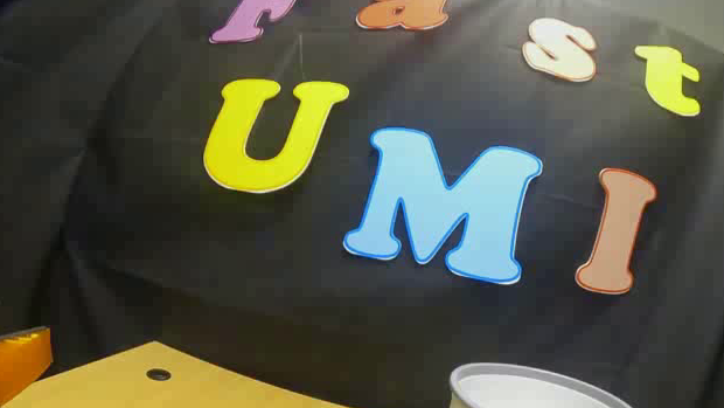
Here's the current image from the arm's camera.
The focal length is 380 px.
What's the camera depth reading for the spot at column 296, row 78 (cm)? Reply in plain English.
Somewhere near 90.4cm.

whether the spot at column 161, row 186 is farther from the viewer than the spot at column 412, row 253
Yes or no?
Yes

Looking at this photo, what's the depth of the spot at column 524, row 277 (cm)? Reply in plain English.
69.0cm or so.

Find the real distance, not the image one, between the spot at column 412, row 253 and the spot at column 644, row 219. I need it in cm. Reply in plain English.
Around 54.6cm.

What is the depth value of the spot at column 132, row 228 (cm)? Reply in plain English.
It's roughly 83.3cm from the lens.

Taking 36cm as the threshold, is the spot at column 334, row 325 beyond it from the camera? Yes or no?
Yes

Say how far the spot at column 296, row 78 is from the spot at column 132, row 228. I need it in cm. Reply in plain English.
Close to 57.7cm.

